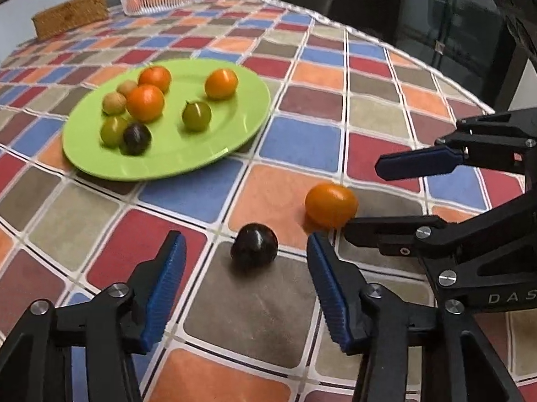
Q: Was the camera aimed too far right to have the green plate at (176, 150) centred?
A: yes
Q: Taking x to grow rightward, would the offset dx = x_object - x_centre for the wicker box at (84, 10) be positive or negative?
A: negative
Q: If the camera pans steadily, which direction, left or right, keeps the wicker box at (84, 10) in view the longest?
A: left
